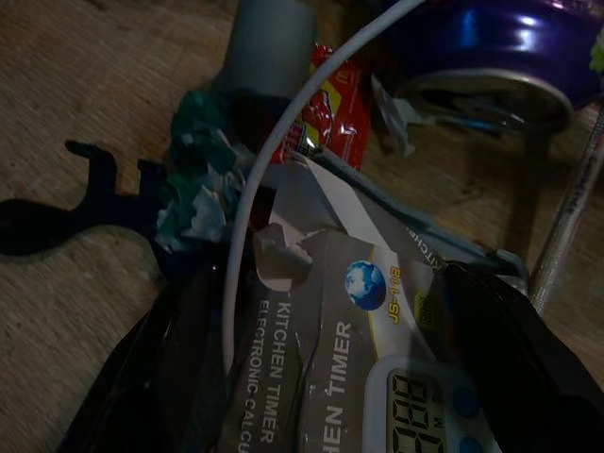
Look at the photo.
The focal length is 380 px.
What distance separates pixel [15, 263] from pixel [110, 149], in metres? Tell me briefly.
I get 0.046 m.
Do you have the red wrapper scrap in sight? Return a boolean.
True
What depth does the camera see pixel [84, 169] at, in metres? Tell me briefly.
About 0.125 m.
